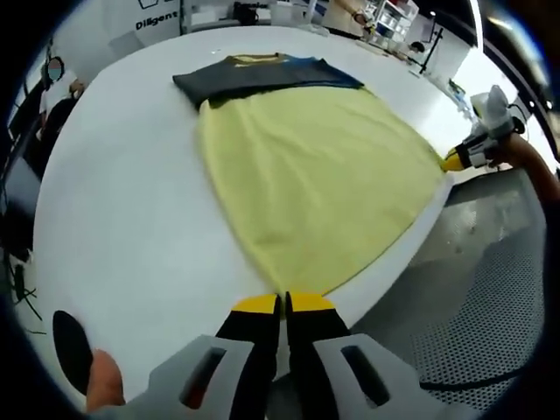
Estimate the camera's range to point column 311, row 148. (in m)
0.190 meters, roughly.

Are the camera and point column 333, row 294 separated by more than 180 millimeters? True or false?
false

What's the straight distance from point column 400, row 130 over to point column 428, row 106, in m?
0.417 meters or so.

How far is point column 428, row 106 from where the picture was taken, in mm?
Roughly 429 millimeters.

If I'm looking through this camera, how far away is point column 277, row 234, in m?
Point column 277, row 234 sits about 0.141 meters away.

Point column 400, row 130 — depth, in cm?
About 25.8 centimeters from the camera.

